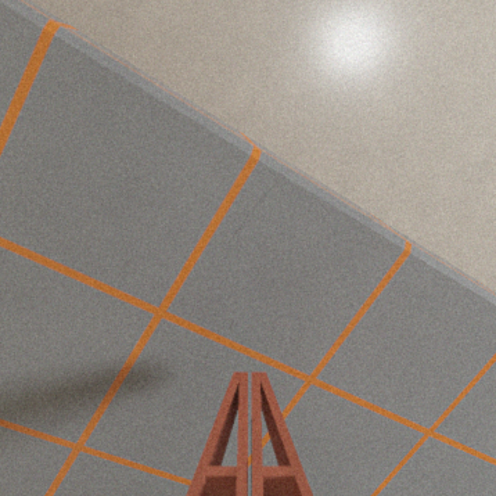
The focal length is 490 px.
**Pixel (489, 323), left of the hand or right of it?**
right

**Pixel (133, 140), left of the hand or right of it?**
left

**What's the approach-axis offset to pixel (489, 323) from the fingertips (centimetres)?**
about 2.6 cm

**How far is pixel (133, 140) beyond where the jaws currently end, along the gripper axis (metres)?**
about 0.019 m

